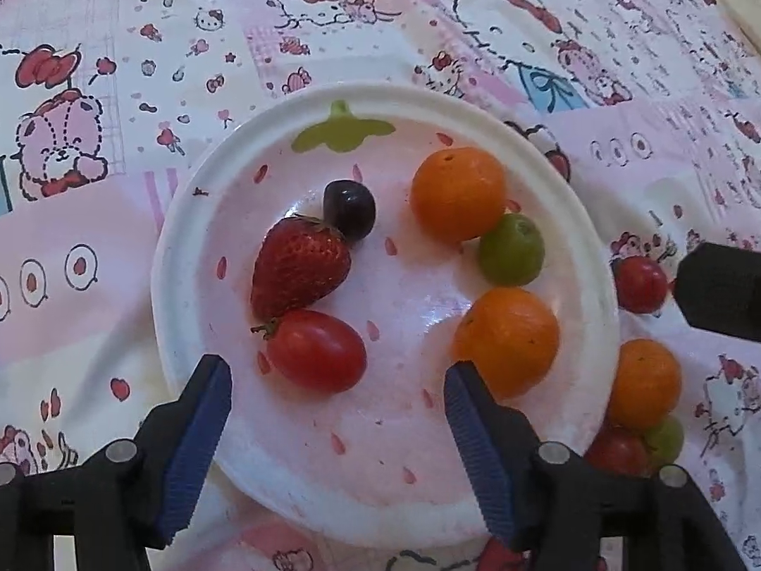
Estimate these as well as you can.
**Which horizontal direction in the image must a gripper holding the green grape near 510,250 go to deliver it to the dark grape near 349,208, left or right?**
left

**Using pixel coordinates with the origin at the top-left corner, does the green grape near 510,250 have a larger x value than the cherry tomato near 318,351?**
yes

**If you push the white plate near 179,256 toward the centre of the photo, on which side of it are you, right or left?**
left

